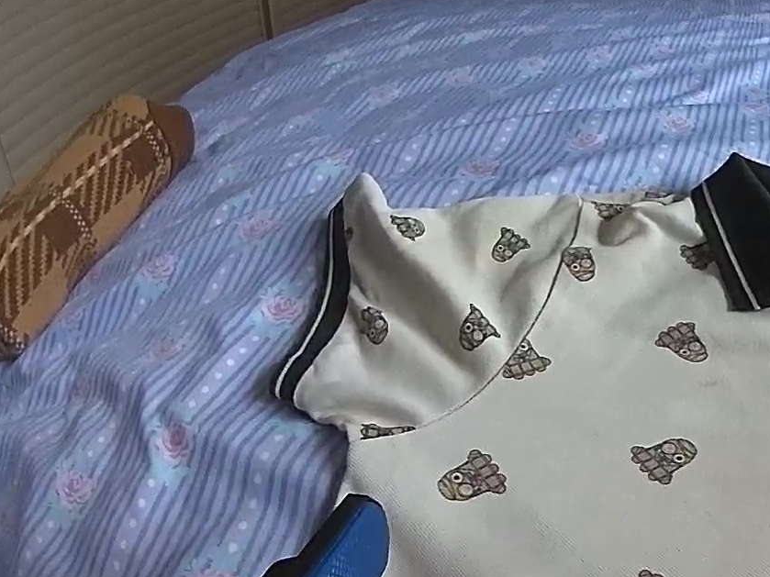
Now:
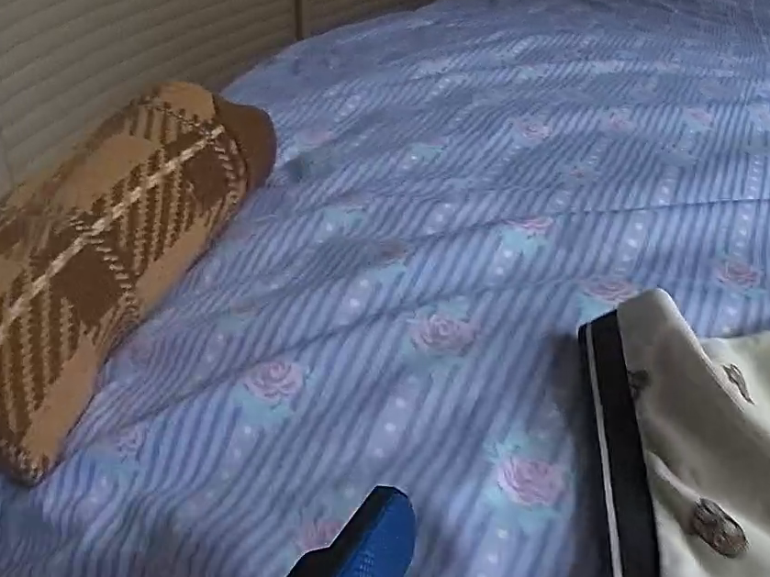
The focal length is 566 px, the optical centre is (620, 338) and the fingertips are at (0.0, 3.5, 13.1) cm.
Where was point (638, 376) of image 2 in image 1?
[348, 232]
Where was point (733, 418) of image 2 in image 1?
[393, 252]
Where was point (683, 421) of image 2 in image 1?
[369, 258]
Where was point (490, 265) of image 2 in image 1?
[307, 187]
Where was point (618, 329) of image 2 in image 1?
[343, 205]
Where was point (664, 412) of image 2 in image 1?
[359, 253]
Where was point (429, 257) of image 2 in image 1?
[266, 186]
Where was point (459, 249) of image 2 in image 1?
[286, 179]
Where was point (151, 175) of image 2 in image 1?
[102, 158]
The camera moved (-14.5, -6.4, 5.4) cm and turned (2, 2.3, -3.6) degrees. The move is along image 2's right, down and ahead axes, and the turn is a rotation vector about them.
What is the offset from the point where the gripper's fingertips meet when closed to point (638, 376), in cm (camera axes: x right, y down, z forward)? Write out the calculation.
Match in image 1: (348, 232)
Lens distortion: too large to triangulate
Depth ~ 19.1 cm
Right of the camera = (x - centre x) * depth / focal length = (638 - 620) * 19.1 / 566 = 0.6 cm
Down from the camera = (y - centre y) * depth / focal length = (376 - 338) * 19.1 / 566 = 1.3 cm
From the fingertips = (right, down, depth) - fingertips = (0.6, 1.3, 19.1) - (0.0, 3.5, 13.1) = (0.6, -2.2, 6.0) cm
Would the fingertips close on that exact spot? no
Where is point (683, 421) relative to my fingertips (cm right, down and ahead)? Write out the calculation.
Match in image 1: (369, 258)
Lens distortion: too large to triangulate
Depth ~ 18.4 cm
Right of the camera = (x - centre x) * depth / focal length = (683 - 620) * 18.4 / 566 = 2.0 cm
Down from the camera = (y - centre y) * depth / focal length = (421 - 338) * 18.4 / 566 = 2.7 cm
From the fingertips = (right, down, depth) - fingertips = (2.0, 2.7, 18.4) - (0.0, 3.5, 13.1) = (2.0, -0.8, 5.3) cm
Would the fingertips close on that exact spot? no
